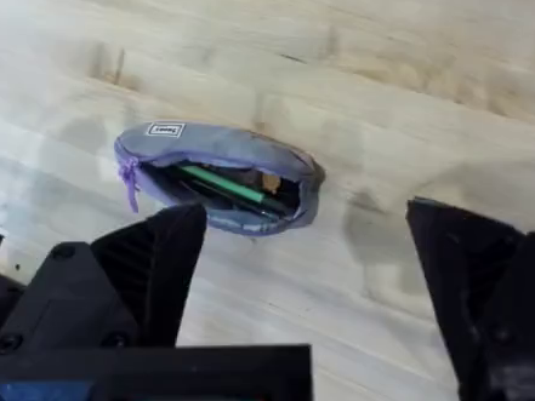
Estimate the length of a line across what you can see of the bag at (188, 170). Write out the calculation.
Physical size ≈ 21.5 cm
Opposite edges: (116, 155), (318, 198)
Apparent size = sqrt((318 - 116)^2 + (198 - 155)^2) = 207 px
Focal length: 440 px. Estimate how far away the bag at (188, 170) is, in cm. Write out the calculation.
Distance = focal length * physical size / apparent size = 440 * 21.5 / 207 = 45.7 cm
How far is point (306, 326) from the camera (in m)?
0.495
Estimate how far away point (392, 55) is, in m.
0.474
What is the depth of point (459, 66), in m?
0.458
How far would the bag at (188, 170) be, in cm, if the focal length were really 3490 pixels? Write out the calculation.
Distance = focal length * physical size / apparent size = 3490 * 21.5 / 207 = 362.5 cm
